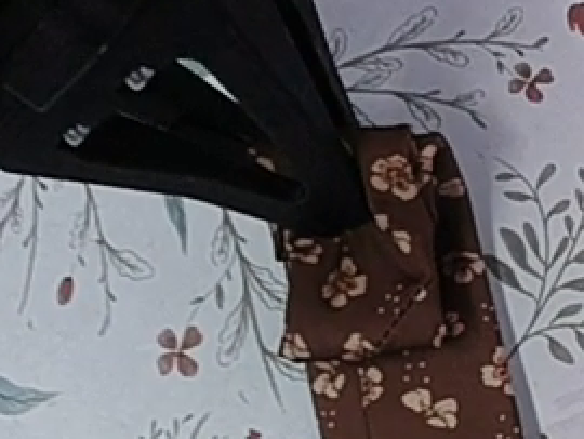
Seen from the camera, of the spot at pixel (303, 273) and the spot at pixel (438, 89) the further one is the spot at pixel (438, 89).
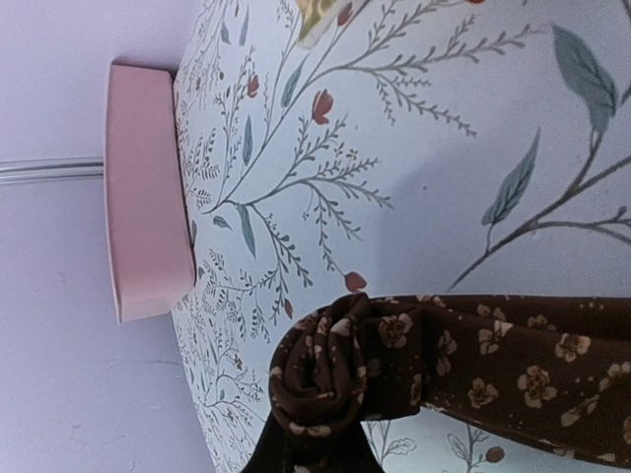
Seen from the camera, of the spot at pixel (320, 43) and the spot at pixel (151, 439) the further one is the spot at pixel (151, 439).
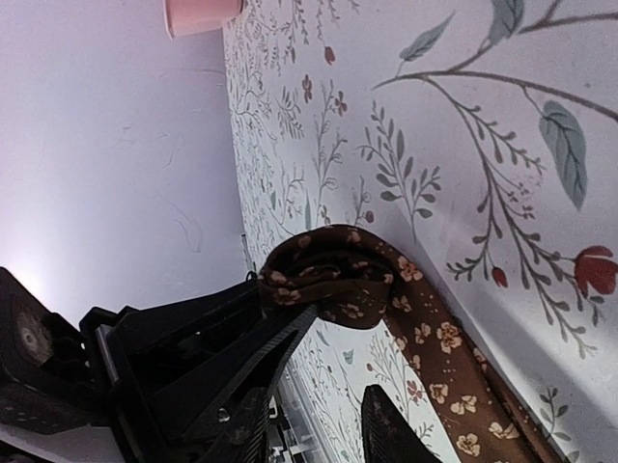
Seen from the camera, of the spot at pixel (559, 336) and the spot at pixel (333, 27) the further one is the spot at pixel (333, 27).
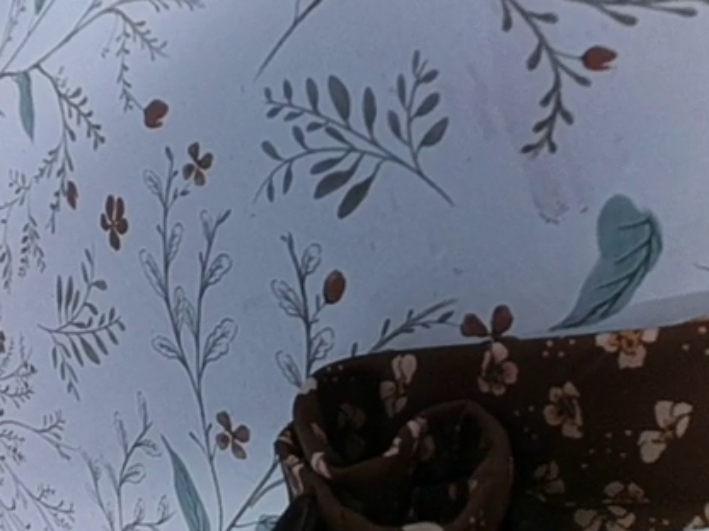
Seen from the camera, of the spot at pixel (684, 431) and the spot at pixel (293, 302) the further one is the spot at pixel (293, 302).
